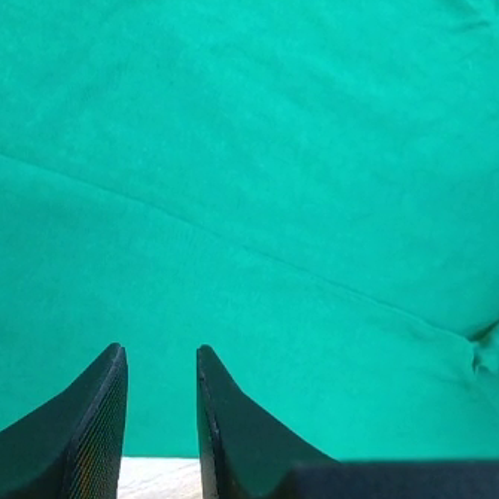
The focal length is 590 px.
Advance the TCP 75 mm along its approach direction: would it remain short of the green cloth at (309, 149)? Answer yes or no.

Yes

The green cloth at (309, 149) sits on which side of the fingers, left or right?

Easy: right.

